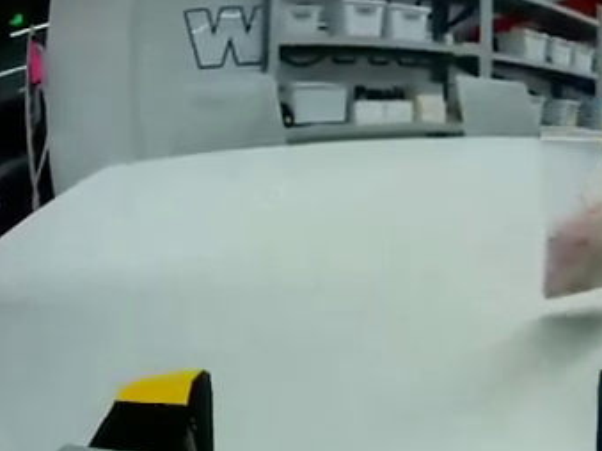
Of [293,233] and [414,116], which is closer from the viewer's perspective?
[293,233]

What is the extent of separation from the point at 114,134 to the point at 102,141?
0.363ft

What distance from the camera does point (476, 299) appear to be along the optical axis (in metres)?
0.28

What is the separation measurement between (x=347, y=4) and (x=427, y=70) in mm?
1080

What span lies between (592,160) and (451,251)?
20.9 cm

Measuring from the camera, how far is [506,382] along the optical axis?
0.18 metres

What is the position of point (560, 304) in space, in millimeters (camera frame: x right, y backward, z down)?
(205, -245, 68)

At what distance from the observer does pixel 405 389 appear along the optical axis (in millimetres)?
195

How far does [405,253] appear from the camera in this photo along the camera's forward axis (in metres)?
0.37

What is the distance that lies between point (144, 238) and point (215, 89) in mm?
1151

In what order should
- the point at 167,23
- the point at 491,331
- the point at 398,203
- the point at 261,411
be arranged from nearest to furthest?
the point at 261,411, the point at 491,331, the point at 398,203, the point at 167,23

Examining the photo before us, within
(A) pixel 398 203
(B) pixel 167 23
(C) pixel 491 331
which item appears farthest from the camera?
(B) pixel 167 23

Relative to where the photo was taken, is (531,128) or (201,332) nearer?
(201,332)

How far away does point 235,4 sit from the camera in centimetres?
237.6

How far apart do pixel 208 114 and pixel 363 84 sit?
4.984ft

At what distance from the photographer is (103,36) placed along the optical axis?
2.24 metres

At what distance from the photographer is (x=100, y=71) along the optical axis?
2.30 metres

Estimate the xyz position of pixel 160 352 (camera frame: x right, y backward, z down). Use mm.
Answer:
(-104, -244, 87)

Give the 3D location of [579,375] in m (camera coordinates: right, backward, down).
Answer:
(0.163, -0.170, 0.097)

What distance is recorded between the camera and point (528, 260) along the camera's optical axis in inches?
12.99

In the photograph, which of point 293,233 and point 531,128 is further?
point 531,128

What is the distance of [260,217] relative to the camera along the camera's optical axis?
0.52 meters

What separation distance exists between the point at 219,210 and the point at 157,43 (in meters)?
2.40
